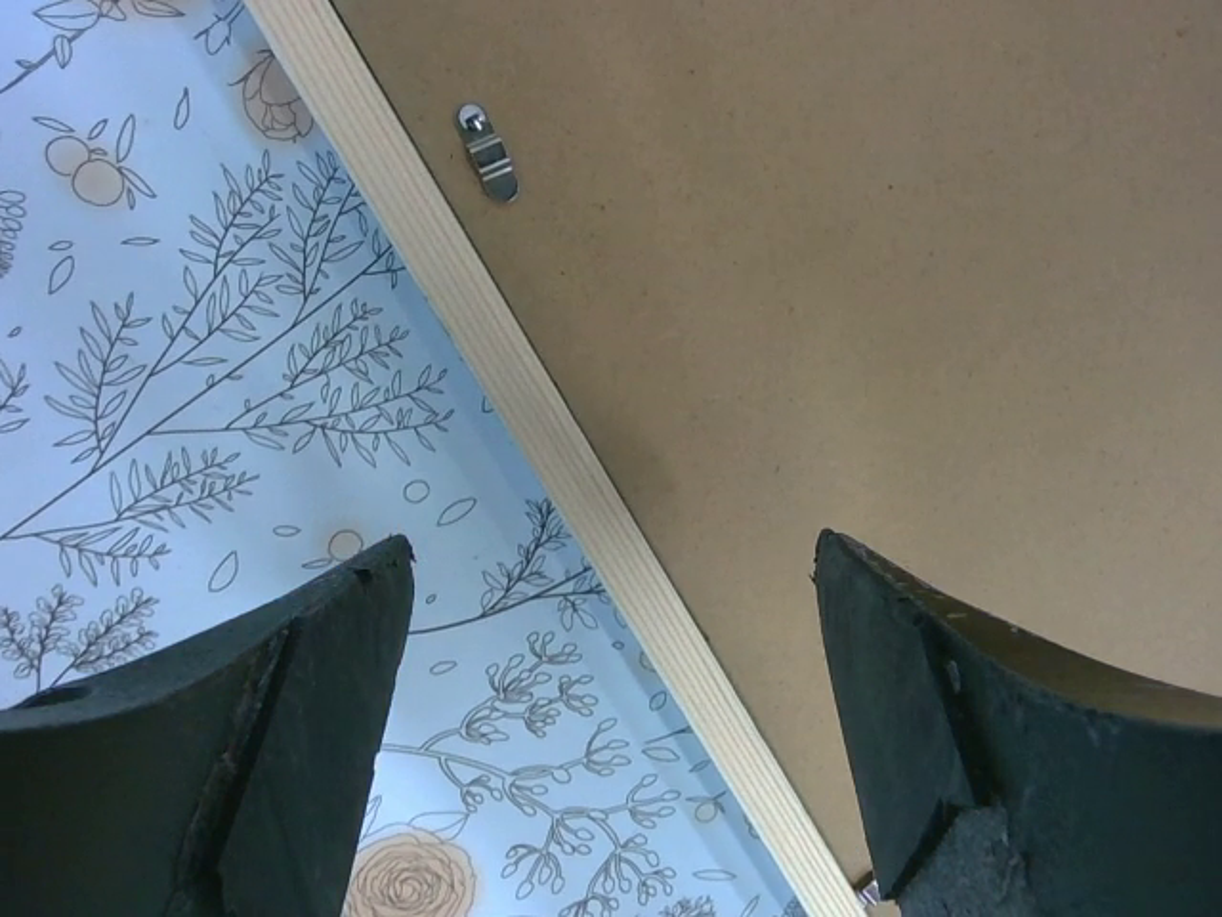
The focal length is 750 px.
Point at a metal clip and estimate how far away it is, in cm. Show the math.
Location: (485, 148)
Endpoints: (463, 105), (510, 199)
Span in the image = sqrt((510 - 463)^2 + (199 - 105)^2) = 105 px
True span: about 2.3 cm
Depth = focal length * true span / span in the image = 750 * 2.3 / 105 = 16.4 cm
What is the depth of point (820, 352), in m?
0.196
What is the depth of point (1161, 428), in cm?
22.4
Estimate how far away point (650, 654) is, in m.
0.191
